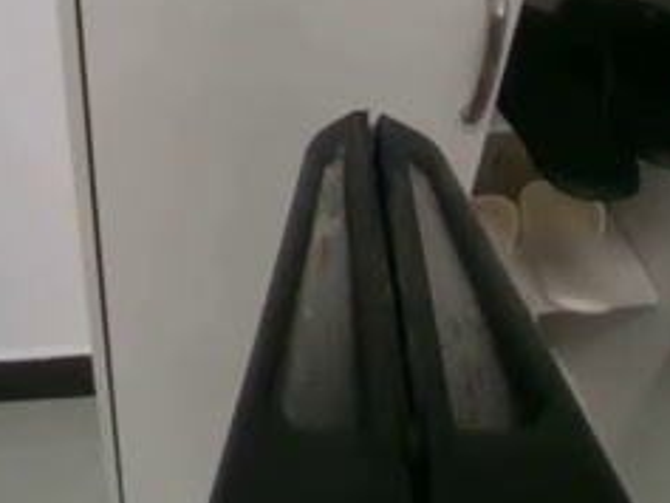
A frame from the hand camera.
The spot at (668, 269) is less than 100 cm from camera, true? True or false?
true
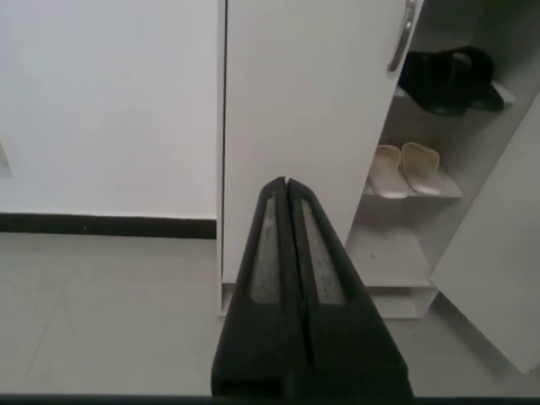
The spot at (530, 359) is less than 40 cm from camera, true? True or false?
false
